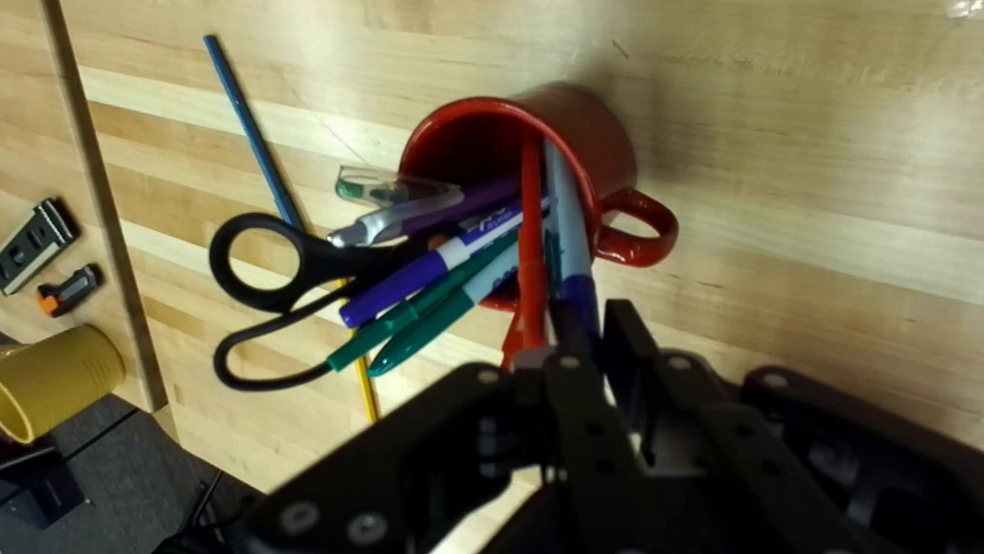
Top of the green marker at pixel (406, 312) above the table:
0.138 m
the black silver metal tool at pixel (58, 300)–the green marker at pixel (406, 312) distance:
0.569 m
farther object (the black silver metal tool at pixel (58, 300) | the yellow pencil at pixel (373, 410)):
the black silver metal tool
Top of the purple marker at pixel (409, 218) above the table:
0.121 m
